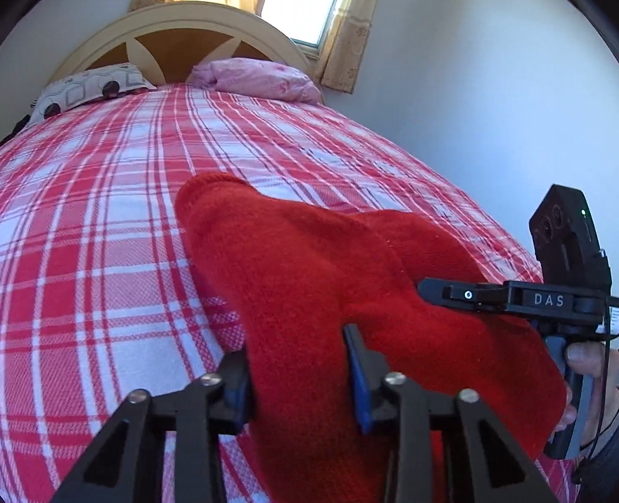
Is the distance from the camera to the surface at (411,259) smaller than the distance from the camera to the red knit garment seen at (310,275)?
No
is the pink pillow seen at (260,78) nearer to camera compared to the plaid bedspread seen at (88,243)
No
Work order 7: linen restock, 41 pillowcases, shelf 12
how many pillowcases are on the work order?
41 pillowcases
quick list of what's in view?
bed, plaid cover, two pillows, headboard, curtains, window, red cloth item, grippers, part of a hand
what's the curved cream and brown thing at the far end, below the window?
That's the headboard of the bed.
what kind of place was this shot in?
It's a bedroom, with the camera looking across a bed toward the headboard.
